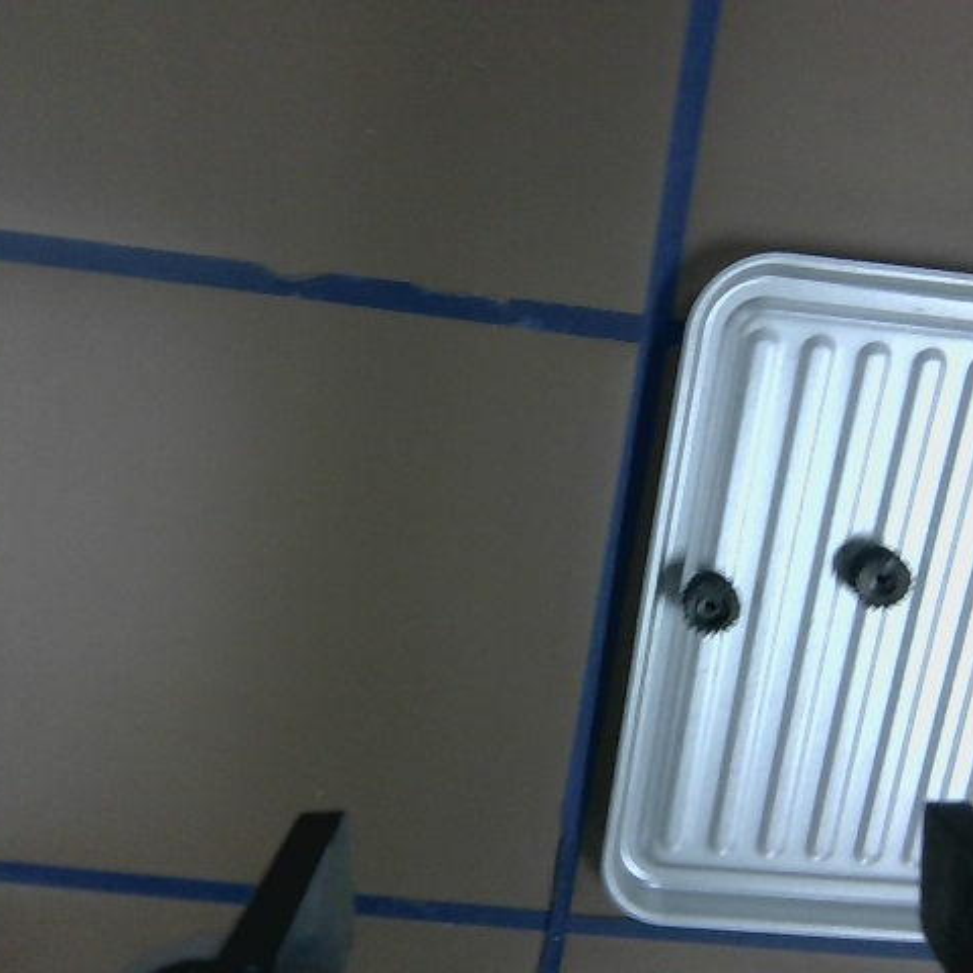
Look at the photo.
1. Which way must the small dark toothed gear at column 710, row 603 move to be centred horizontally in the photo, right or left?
Left
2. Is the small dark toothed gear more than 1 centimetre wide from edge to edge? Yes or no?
Yes
